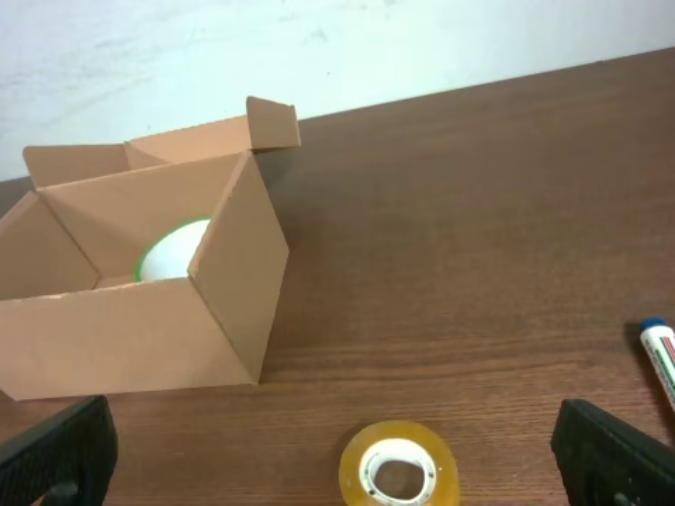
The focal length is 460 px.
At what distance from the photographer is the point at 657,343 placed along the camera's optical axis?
239 millimetres

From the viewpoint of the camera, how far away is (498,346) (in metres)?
0.278

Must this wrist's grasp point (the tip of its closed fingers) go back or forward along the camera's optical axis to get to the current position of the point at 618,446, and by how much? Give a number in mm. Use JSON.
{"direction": "back", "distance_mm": 20}

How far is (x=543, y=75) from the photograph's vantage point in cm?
54.9

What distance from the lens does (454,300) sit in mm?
314

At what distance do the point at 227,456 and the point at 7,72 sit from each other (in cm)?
61.5

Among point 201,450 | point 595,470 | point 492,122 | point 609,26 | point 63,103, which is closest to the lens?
point 595,470

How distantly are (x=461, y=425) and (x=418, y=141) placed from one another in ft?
1.078

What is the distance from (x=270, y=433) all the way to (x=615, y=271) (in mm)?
244

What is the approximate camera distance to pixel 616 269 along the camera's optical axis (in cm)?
30.0

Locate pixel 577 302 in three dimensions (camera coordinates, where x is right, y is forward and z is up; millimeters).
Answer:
(152, 288, -32)

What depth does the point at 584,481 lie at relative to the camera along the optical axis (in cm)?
8.5

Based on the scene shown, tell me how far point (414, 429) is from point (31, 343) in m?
0.236

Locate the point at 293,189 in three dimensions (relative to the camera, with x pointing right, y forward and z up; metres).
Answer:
(-0.046, 0.479, 0.067)

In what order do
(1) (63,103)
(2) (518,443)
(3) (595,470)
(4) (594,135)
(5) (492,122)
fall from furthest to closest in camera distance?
(1) (63,103) > (5) (492,122) > (4) (594,135) > (2) (518,443) > (3) (595,470)

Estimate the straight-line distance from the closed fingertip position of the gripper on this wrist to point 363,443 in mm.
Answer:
150

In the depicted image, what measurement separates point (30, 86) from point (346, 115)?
428 mm

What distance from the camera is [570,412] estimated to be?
9.0 centimetres

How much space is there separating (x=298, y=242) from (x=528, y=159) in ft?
0.737

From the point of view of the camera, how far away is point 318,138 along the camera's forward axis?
55.8 cm

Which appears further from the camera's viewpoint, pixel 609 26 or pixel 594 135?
pixel 609 26

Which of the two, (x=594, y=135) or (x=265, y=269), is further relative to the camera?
(x=594, y=135)

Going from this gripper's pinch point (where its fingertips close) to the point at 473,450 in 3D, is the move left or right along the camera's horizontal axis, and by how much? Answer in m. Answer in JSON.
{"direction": "right", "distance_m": 0.070}

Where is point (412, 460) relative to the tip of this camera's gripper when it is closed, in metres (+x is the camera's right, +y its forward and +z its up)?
(0.037, 0.130, -0.068)

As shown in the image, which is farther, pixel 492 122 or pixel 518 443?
pixel 492 122

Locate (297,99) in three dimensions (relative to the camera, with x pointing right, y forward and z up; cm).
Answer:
(-5.2, 59.8, 20.2)

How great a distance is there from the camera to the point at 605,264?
306 mm
